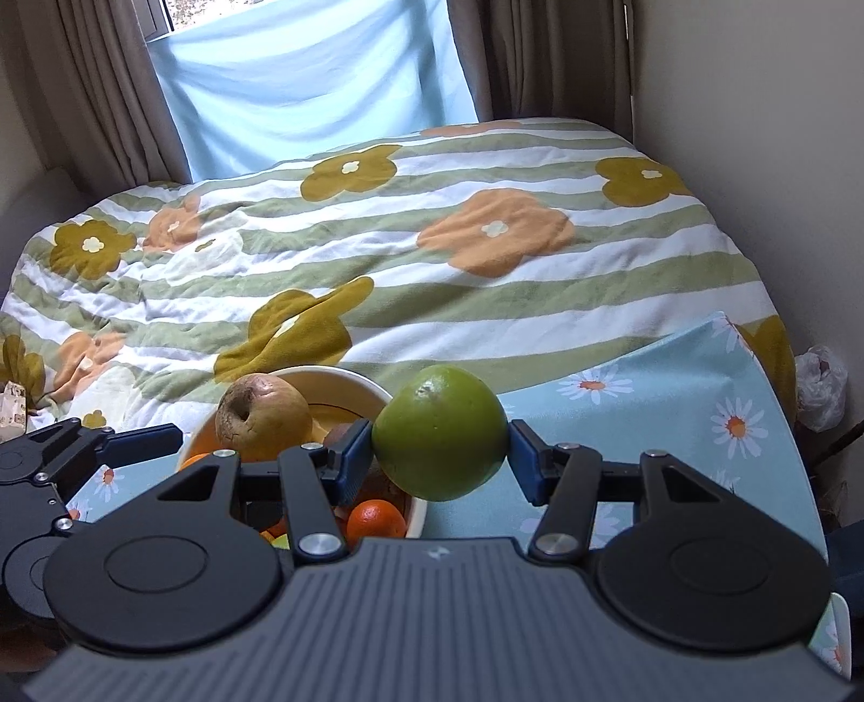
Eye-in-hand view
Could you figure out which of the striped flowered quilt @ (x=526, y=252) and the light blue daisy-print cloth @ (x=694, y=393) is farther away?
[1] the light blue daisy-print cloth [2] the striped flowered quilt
2

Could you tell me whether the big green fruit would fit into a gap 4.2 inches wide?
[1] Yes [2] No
1

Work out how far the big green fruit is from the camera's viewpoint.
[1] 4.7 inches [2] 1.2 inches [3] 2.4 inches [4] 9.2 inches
1

